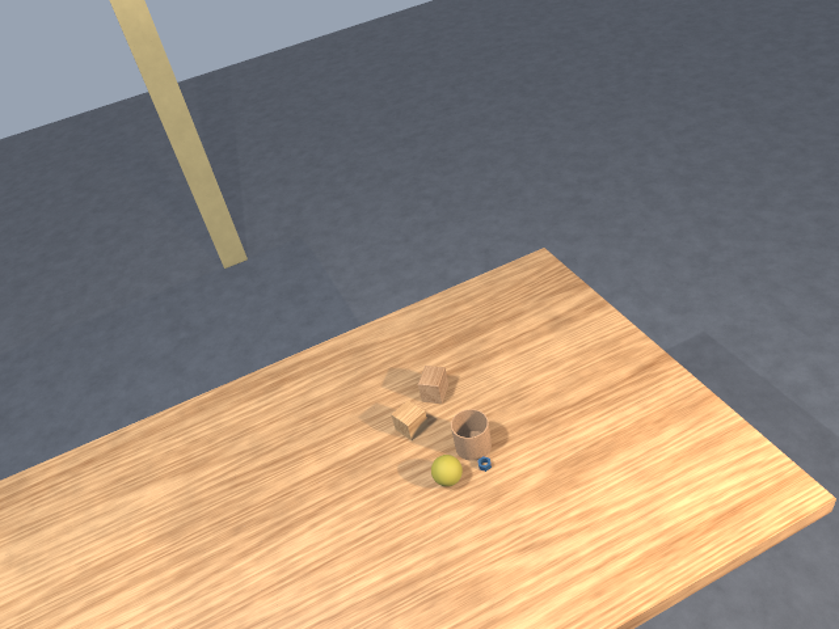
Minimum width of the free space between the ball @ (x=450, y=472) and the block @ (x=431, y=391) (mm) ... 110
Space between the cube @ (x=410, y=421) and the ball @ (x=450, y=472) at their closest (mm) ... 65
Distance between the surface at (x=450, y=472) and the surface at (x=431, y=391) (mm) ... 148
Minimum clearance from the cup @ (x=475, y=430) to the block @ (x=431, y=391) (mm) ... 65
